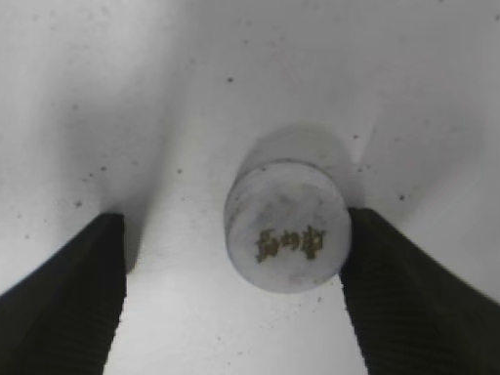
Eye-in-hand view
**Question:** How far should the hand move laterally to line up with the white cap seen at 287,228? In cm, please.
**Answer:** 1 to the right

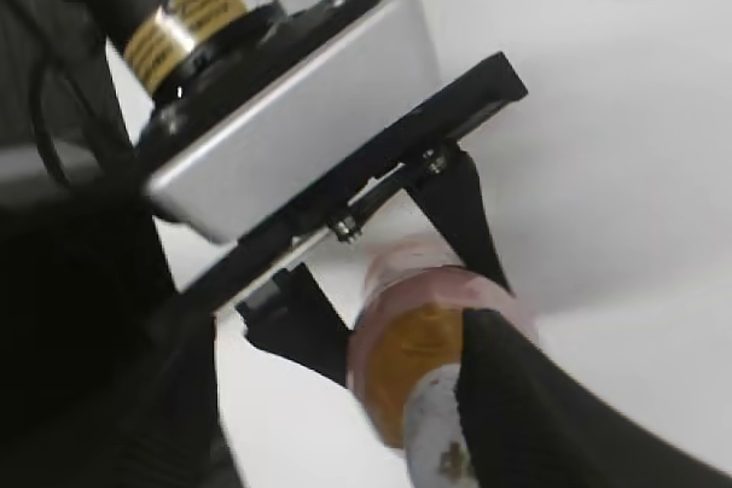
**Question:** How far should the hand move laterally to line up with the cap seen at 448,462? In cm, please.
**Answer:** 2 to the right

